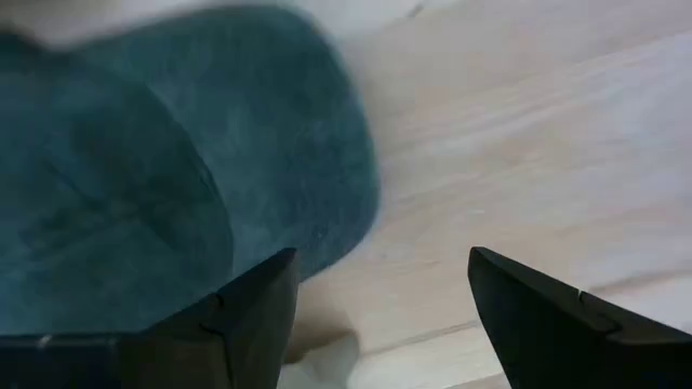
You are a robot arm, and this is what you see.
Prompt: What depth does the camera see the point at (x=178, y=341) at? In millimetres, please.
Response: Somewhere near 47 millimetres.

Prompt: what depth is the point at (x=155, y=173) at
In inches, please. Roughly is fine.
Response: Roughly 6 inches.

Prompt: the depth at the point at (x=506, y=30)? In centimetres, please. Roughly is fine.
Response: It's roughly 19 centimetres from the lens.

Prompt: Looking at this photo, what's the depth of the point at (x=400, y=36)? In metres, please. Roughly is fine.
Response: About 0.19 metres from the camera.

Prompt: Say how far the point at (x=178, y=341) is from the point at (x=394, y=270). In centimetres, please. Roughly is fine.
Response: I'd say 18 centimetres.

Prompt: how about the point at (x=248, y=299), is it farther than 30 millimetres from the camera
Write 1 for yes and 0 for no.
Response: 1

